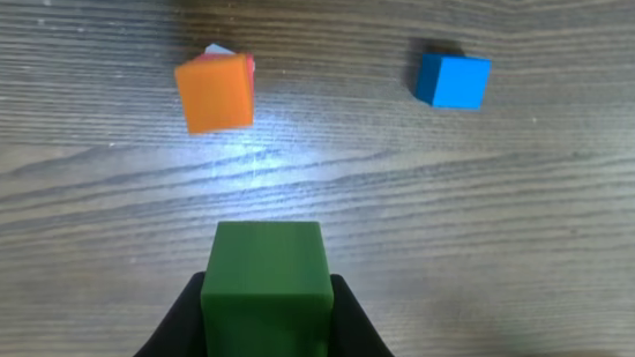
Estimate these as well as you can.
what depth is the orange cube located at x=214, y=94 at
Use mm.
about 154 mm
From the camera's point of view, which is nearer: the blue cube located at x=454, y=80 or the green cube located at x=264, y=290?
the green cube
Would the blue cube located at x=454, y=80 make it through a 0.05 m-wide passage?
yes
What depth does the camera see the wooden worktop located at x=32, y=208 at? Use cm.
about 24.3 cm
